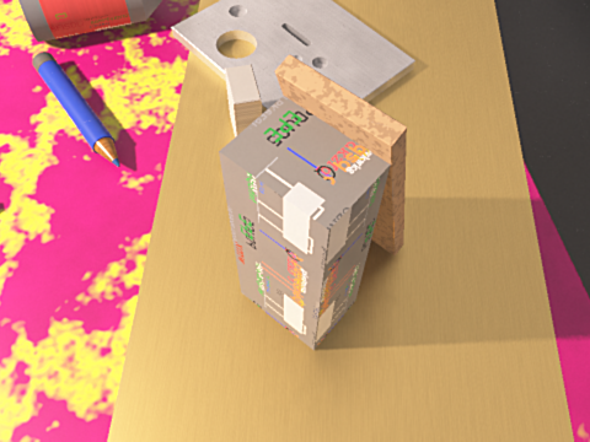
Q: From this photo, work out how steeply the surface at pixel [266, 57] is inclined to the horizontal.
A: ~0°
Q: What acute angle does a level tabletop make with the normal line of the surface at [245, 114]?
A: ~0°
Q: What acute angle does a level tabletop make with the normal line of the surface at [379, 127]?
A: ~73°
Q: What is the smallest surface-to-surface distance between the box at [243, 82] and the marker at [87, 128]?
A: ~92mm
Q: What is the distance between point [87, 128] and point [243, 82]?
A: ~130mm
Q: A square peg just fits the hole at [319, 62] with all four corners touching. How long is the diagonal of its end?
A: ~14mm
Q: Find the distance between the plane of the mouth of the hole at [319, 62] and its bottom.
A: ~7mm
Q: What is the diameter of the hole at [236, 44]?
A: ~36mm
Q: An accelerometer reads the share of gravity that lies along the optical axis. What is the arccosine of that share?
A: ~31°
